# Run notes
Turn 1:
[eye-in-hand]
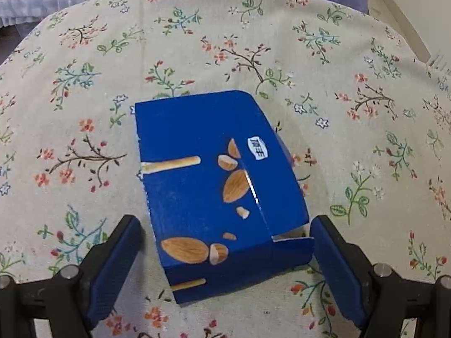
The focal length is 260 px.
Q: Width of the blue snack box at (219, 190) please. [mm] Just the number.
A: 70
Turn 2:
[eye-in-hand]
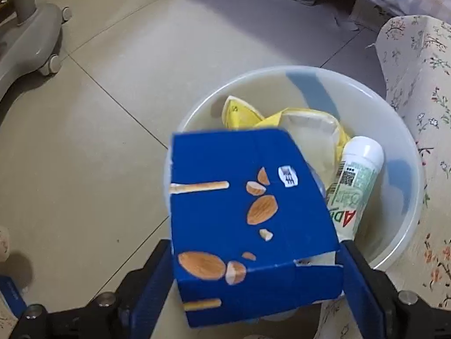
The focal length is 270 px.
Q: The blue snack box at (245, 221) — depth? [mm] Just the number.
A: 112
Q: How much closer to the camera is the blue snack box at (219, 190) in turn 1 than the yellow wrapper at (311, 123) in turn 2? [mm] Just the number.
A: 89
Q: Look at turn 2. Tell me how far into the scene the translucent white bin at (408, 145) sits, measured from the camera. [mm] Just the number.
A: 178
